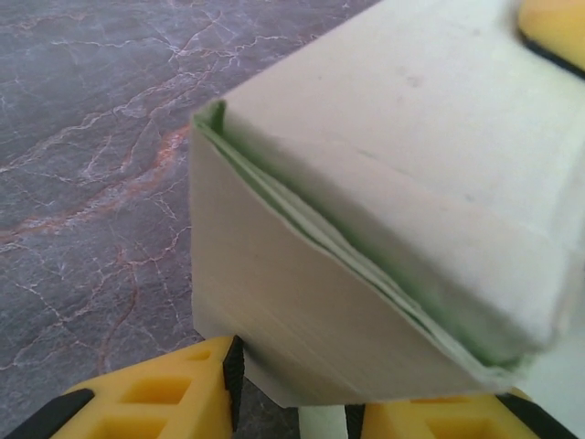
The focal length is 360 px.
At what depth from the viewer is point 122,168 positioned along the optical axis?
0.146m

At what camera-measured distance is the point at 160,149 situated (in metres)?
0.154

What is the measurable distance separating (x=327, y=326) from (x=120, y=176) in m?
0.120

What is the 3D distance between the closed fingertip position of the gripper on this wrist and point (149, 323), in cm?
5.4

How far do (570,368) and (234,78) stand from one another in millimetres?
197

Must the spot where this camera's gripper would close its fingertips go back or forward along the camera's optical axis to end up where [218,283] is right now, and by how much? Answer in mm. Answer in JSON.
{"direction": "back", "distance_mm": 17}

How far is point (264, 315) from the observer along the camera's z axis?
0.070 metres

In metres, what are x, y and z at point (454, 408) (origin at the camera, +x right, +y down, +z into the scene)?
(0.027, 0.031, 0.058)

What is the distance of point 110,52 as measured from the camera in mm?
175

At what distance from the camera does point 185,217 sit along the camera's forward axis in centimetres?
14.1

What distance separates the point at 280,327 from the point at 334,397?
0.019 meters

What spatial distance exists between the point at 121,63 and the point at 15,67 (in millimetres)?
43

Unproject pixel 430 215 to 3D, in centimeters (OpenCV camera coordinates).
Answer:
(1.4, 0.0, 3.6)

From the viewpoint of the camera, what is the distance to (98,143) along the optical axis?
0.489 feet

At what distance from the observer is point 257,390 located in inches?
4.60

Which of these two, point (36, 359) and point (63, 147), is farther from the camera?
point (63, 147)

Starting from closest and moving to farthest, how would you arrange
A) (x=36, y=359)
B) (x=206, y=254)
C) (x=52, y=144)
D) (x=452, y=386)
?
(x=452, y=386)
(x=206, y=254)
(x=36, y=359)
(x=52, y=144)

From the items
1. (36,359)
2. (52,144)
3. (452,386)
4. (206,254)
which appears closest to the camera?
(452,386)

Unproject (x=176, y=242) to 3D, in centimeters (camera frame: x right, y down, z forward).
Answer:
(-4.2, 0.8, 13.5)

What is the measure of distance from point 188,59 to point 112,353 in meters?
0.143

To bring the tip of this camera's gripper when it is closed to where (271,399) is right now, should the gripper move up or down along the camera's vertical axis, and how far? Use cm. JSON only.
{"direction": "down", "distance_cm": 2.2}

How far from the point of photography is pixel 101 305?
4.69 inches

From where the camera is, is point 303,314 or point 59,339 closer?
point 303,314

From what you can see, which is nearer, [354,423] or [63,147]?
[354,423]

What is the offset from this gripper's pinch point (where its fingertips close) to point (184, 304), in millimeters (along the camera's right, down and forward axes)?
(-37, -6, 32)

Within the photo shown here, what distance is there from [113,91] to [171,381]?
142 mm

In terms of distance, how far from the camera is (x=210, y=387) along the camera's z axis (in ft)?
0.212
